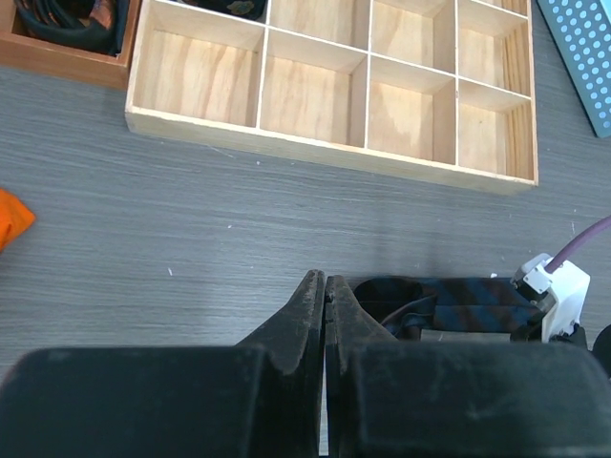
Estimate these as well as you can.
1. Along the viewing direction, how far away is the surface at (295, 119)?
About 44.4 cm
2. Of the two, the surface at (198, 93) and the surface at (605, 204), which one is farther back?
The surface at (605, 204)
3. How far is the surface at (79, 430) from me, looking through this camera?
About 3.1 cm
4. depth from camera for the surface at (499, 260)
About 49.0 cm
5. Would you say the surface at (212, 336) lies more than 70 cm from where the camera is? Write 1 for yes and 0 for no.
0
